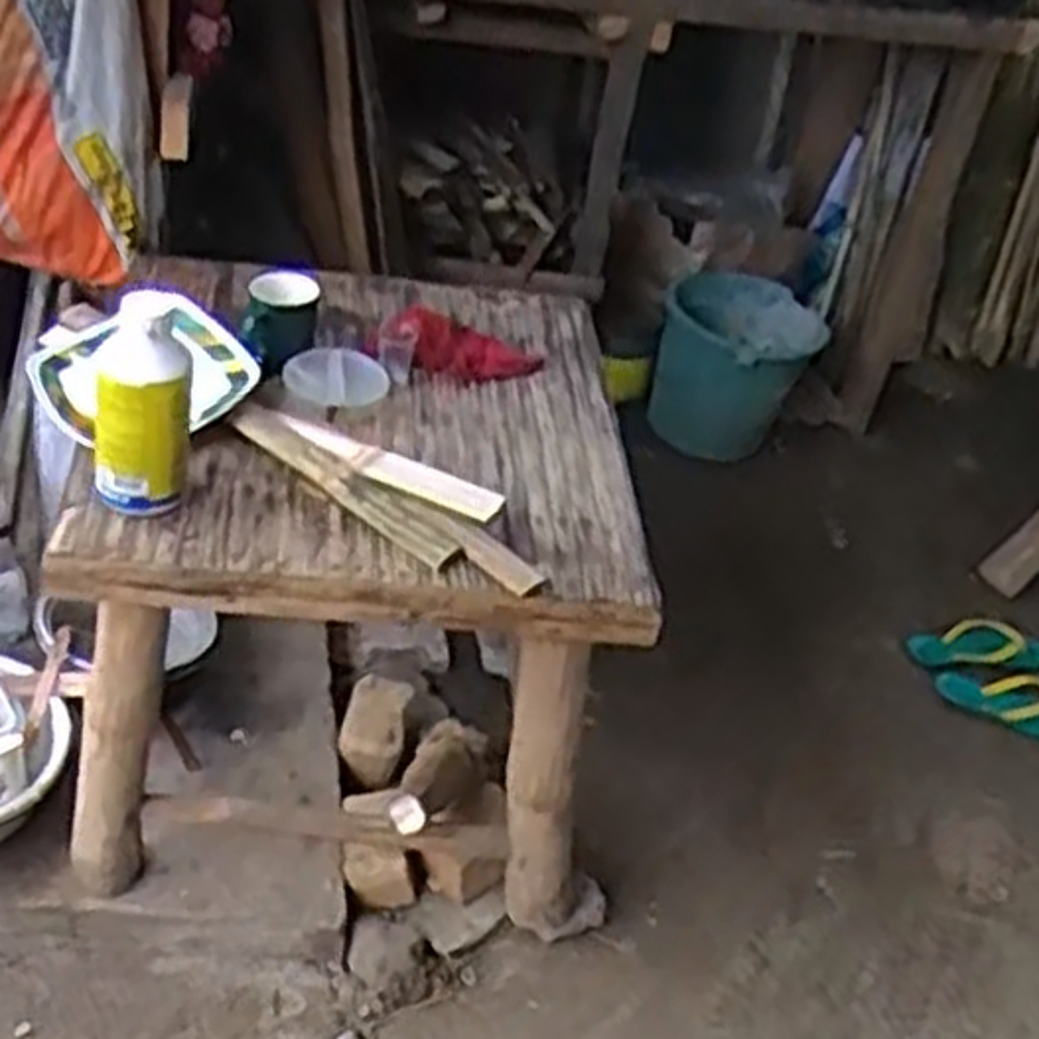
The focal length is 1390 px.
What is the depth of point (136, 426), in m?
1.335
